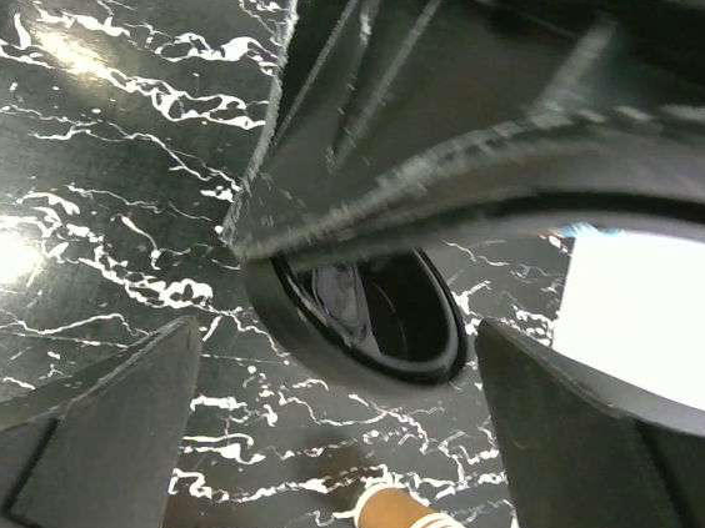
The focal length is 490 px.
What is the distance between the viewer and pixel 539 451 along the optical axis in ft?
0.336

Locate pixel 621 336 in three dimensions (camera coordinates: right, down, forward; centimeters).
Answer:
(34.3, 9.2, 62.6)

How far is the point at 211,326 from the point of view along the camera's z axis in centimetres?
43.9

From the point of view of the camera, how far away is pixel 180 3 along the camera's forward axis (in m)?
0.395

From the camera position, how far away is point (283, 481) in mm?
496

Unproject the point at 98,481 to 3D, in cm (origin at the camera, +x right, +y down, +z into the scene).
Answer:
(-4.5, 3.8, 8.5)

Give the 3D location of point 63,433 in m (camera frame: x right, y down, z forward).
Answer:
(-0.044, 0.026, 0.073)

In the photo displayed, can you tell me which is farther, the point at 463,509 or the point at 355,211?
the point at 463,509

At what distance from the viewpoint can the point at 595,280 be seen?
0.669m

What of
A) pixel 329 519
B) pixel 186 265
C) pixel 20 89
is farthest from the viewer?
pixel 329 519

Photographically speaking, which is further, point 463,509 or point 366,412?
point 463,509

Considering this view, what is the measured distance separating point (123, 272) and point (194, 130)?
133 mm

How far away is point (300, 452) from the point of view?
0.503 m

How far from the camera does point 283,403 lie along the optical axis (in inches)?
19.12

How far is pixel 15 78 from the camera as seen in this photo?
1.125ft

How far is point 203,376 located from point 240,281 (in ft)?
0.302

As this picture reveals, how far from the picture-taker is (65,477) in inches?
2.93

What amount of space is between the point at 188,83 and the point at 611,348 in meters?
0.587

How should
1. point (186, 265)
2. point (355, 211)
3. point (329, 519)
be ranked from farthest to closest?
point (329, 519) → point (186, 265) → point (355, 211)

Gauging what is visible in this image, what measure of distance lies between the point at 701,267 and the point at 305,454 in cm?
49.3

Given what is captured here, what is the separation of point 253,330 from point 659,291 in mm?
488

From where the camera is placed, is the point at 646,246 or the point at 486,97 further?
the point at 646,246
